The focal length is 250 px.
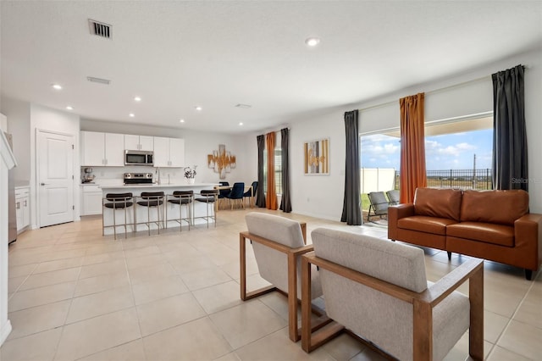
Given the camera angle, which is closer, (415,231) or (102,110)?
(415,231)

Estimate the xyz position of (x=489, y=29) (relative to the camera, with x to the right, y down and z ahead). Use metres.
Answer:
(2.29, -1.58, 2.61)

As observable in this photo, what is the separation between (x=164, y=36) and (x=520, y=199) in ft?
14.6

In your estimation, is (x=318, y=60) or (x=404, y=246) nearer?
(x=404, y=246)

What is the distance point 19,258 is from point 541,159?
6883 mm

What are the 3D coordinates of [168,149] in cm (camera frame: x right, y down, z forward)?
(-320, -96, 774)

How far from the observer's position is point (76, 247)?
152 inches

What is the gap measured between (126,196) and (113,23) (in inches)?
114

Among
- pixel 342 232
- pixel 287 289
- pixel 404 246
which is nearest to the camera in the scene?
pixel 404 246

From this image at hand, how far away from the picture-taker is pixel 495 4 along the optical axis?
225 cm

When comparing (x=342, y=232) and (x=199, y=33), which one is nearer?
(x=342, y=232)

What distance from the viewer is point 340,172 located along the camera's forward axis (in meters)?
5.81

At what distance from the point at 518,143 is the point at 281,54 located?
3251 millimetres

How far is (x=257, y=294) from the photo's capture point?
2285 millimetres

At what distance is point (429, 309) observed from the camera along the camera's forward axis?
3.20 feet

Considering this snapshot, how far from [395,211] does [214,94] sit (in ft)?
12.2

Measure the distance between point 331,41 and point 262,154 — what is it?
580 centimetres

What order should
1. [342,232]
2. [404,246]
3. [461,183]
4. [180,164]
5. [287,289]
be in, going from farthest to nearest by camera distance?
[180,164] → [461,183] → [287,289] → [342,232] → [404,246]

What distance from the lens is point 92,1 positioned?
84.7 inches

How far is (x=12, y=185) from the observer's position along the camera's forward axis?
13.3ft

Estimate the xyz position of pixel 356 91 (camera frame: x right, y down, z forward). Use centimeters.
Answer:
(156, -162, 455)

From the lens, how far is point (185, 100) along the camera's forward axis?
16.6ft

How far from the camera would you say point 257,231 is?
2006mm
